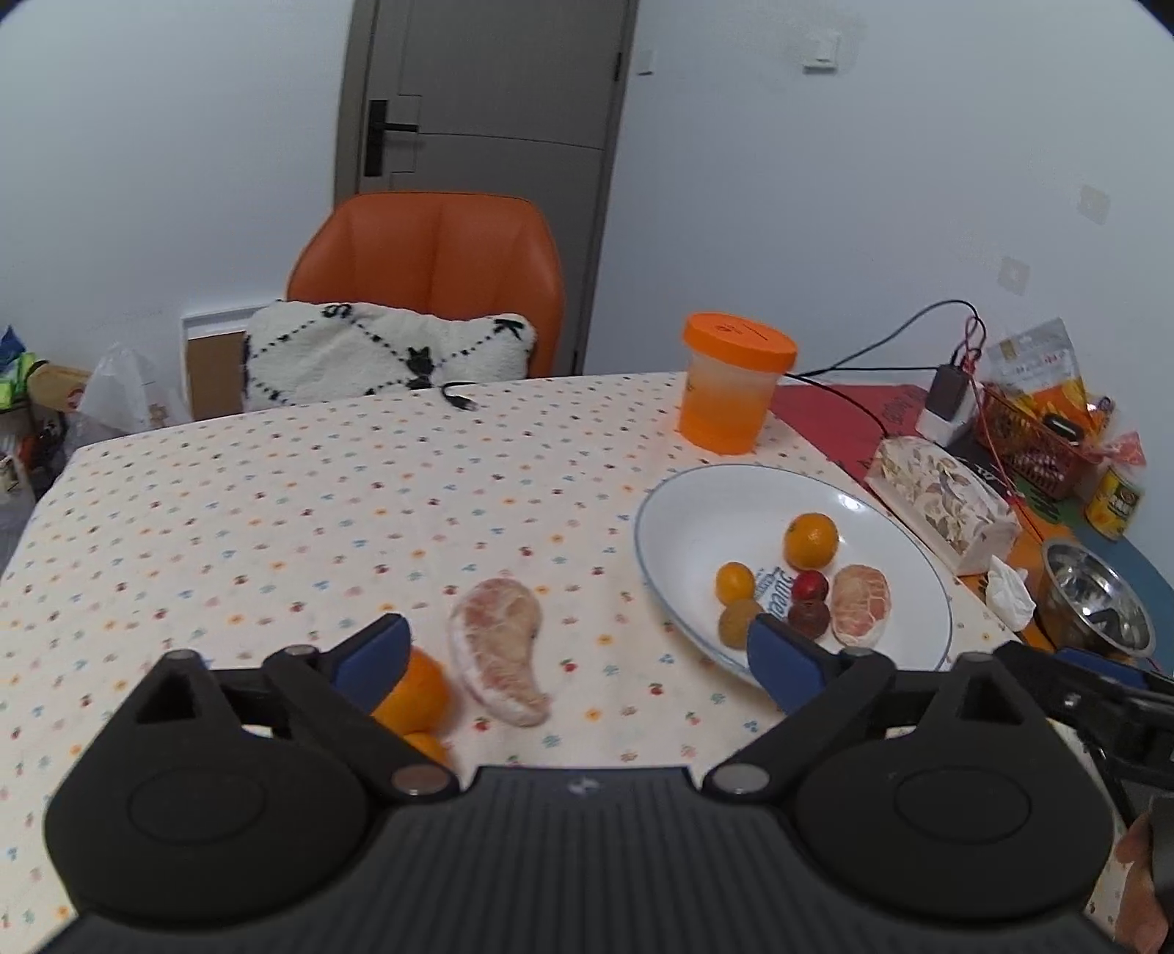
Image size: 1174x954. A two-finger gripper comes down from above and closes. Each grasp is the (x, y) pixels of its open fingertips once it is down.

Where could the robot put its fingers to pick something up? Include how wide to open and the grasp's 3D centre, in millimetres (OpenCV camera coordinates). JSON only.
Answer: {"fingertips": [[404, 650], [576, 655]], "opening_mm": 87, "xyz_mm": [-46, 83, 264]}

